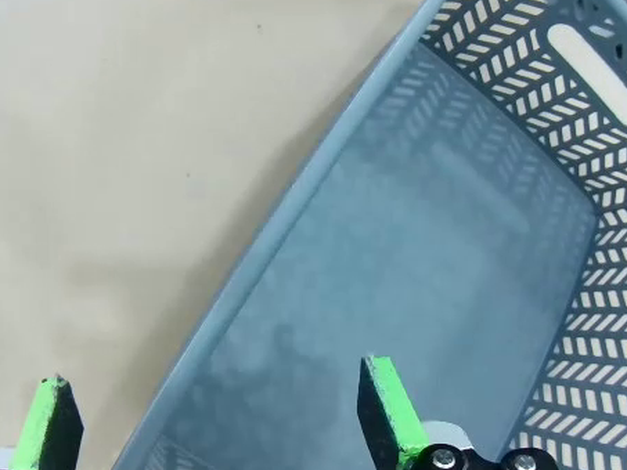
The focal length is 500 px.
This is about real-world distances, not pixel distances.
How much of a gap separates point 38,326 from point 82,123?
0.329 ft

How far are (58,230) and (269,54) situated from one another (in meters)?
0.143

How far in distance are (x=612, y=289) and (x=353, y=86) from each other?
0.698 ft

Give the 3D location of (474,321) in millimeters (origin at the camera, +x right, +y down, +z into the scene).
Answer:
(91, 49, 273)

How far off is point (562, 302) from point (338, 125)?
22.1cm

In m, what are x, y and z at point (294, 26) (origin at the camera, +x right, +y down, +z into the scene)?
(-0.011, -0.119, 0.270)

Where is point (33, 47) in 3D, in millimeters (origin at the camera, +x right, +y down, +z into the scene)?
(-146, -99, 222)

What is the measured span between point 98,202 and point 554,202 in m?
0.274

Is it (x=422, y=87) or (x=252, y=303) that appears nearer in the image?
(x=252, y=303)

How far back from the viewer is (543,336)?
29.1cm

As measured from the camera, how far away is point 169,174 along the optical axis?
0.237 metres

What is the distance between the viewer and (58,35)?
22.7 centimetres

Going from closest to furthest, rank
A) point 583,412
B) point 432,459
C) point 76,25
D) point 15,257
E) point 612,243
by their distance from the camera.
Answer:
1. point 432,459
2. point 15,257
3. point 76,25
4. point 583,412
5. point 612,243

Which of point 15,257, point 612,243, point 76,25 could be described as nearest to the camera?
point 15,257

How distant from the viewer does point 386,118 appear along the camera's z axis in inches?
10.78

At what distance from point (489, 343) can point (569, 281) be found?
3.16 inches

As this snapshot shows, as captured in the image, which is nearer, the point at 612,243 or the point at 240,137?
the point at 240,137

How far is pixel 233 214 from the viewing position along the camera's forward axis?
0.245 metres

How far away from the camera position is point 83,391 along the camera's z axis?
0.691 feet

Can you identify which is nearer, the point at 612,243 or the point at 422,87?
the point at 422,87

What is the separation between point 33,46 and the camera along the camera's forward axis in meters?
0.222

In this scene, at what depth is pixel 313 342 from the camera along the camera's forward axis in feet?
0.796

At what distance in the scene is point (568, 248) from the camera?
30.5 cm
